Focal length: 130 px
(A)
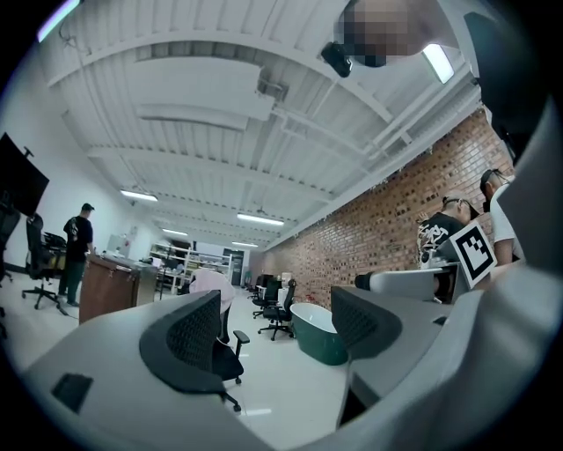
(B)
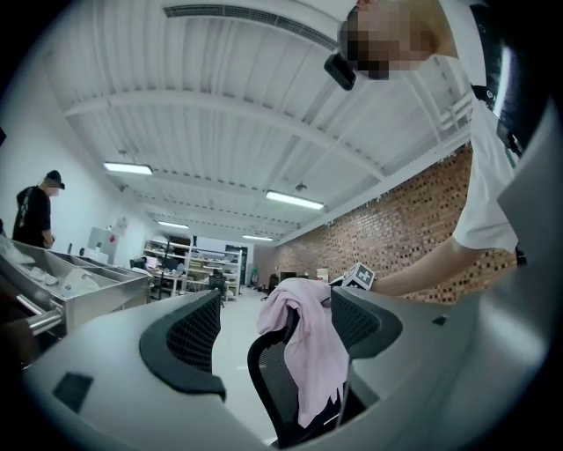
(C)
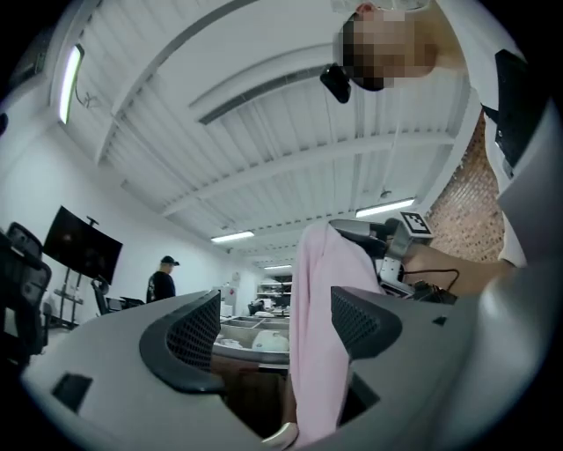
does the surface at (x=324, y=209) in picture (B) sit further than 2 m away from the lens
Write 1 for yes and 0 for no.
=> 1
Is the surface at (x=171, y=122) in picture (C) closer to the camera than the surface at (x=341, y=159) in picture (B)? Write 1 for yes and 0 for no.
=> 1
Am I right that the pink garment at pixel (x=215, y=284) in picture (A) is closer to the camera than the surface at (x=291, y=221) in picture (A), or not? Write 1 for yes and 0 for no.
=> 1
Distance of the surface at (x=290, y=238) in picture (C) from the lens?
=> Approximately 3.95 m
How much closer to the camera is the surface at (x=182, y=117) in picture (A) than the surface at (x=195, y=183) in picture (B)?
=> 1.39 m
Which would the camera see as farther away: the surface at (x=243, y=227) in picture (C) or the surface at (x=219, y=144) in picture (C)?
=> The surface at (x=243, y=227) in picture (C)
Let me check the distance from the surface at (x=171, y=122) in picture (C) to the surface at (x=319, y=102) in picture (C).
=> Approximately 1.74 m
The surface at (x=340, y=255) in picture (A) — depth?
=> Approximately 2.20 m
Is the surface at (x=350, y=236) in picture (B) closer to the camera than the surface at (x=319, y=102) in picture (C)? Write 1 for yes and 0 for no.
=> 0
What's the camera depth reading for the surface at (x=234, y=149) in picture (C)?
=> Approximately 1.58 m
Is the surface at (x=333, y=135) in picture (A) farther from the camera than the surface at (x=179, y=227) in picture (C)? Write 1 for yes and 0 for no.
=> 0
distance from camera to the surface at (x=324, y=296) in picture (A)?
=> Approximately 2.27 m
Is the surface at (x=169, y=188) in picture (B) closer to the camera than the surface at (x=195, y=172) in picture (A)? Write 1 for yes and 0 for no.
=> 0
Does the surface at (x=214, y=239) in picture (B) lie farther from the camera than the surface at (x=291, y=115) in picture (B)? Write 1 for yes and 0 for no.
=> 1
